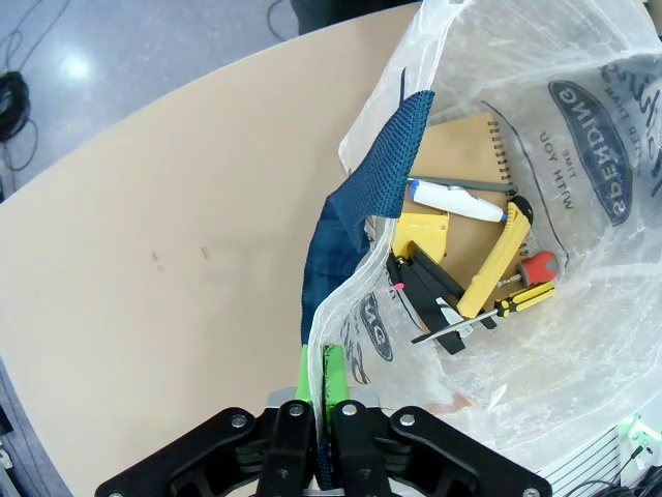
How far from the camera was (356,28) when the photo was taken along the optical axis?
0.38 meters

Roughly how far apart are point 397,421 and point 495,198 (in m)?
0.31

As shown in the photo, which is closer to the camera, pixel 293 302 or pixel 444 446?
pixel 444 446

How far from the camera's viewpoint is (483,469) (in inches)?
3.05

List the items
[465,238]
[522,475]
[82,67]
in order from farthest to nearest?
[82,67]
[465,238]
[522,475]

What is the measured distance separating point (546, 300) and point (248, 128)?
35.6cm

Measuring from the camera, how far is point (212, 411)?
0.39m

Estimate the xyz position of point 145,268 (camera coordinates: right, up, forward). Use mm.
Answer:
(-218, -1, 383)

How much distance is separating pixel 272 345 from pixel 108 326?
8.05 inches

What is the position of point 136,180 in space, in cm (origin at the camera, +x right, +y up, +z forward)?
(-23.3, 10.0, 38.0)

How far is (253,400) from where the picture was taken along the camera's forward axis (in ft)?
1.28

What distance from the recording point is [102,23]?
1152 millimetres

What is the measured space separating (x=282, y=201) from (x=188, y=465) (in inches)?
12.94

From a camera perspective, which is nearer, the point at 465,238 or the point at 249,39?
the point at 465,238

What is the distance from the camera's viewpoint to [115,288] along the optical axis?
0.38 meters

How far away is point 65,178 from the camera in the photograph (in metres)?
0.38

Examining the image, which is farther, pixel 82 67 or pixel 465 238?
pixel 82 67

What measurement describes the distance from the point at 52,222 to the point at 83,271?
8.5cm

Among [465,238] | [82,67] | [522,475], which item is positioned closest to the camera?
[522,475]

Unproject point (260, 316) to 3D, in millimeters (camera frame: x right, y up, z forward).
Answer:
(-83, -52, 388)

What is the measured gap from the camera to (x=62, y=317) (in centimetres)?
38.1

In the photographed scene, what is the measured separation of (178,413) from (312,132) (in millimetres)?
356

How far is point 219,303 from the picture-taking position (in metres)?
0.39
